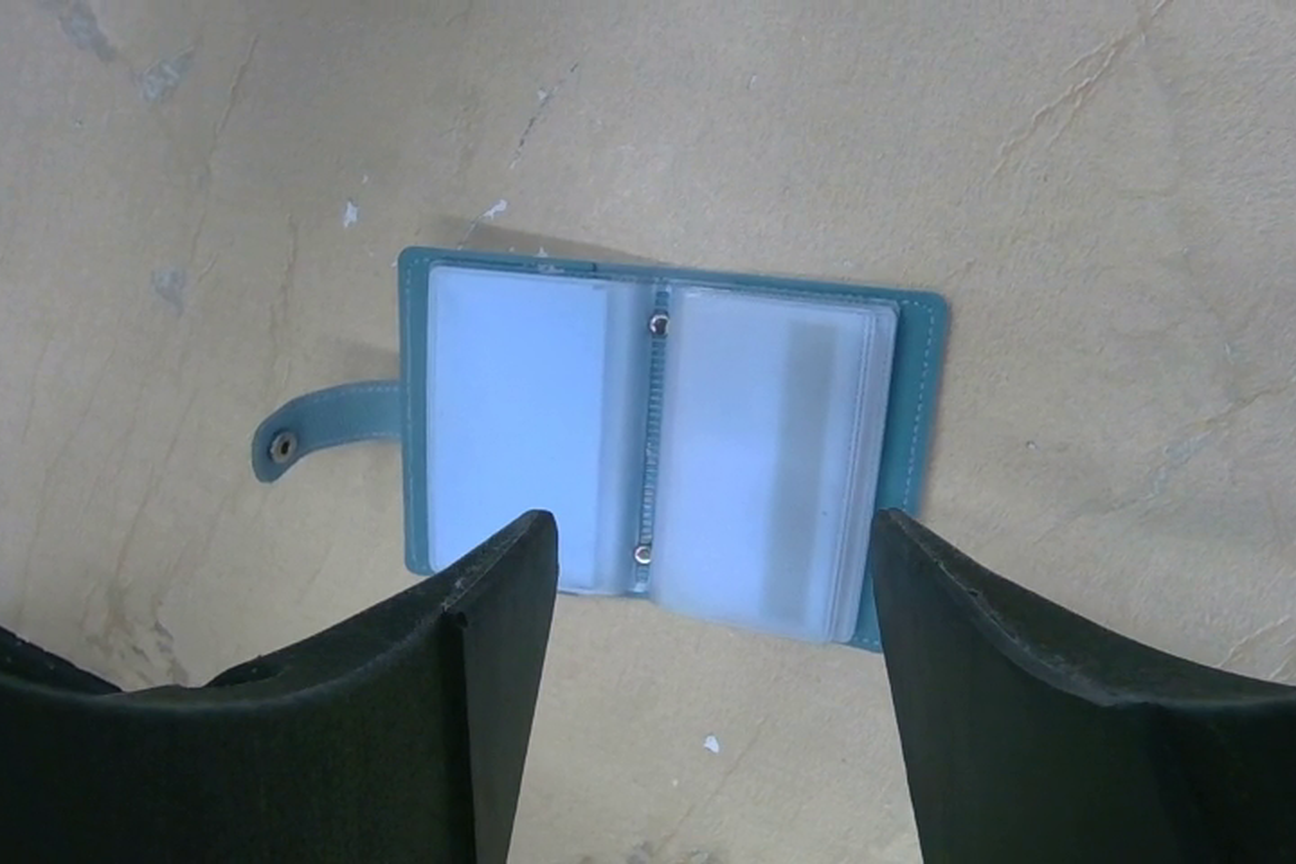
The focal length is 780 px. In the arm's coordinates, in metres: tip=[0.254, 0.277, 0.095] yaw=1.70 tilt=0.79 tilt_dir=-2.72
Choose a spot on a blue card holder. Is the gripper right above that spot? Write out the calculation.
Blue card holder: pixel (686, 405)
Spot straight below the gripper: (785, 464)
Offset right in the picture: about -0.029 m
Offset up in the picture: about 0.016 m
Picture right, in the arm's axes = (cos(yaw), sin(yaw)) = (cos(1.70), sin(1.70)) = (-0.129, 0.992)
Picture up, in the arm's axes = (-sin(yaw), cos(yaw)) = (-0.992, -0.129)
Move = offset right * picture right + offset up * picture up = -0.029 * (-0.129, 0.992) + 0.016 * (-0.992, -0.129) = (-0.012, -0.031) m
Target = tip + move = (0.254, 0.277) + (-0.012, -0.031) = (0.242, 0.246) m
Distance to move = sqrt((-0.012)^2 + (-0.031)^2) = 0.033 m
Lined up (within 0.02 m)? 0.033 >= 0.02, so no
